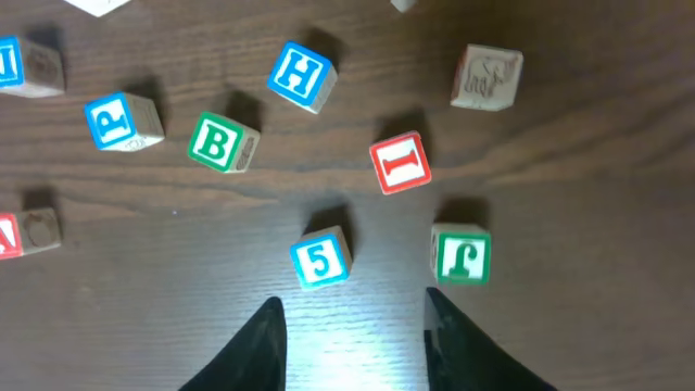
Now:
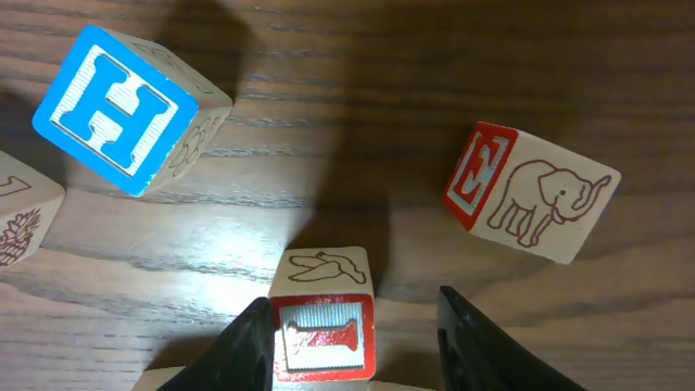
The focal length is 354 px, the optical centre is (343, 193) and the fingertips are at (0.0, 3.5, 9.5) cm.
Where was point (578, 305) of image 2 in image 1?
[548, 153]
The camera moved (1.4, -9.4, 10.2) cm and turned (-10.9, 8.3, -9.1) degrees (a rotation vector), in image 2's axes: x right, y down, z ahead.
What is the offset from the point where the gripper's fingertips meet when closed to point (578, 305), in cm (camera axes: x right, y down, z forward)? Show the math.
Match in image 1: (548, 153)
Lens distortion: small
Without the rotation = (548, 153) rotated by (10.9, -8.3, 9.1) degrees = (498, 116)
Parallax in y = 116 - 305 = -189 px
Pixels from centre = 116 - 193 = -77 px
Depth = (focal length × move down - pixels from centre × move ahead) / parallax = (354 × (-9.4) - (-77) × 10.2) / (-189) = (-3327.6 - (-785.4)) / (-189) = -2542.2 / (-189) = 13.5 cm
Right of the camera = (x - centre x) × depth / focal length = (578 - 343) × 13.5 / 354 = 9.0 cm
Down from the camera = (y - centre y) × depth / focal length = (305 - 193) × 13.5 / 354 = 4.3 cm
From the fingertips = (right, down, depth) - fingertips = (9.0, 4.3, 13.5) - (0.0, 3.5, 9.5) = (9.0, 0.8, 4.0) cm
Would the fingertips close on that exact spot? no
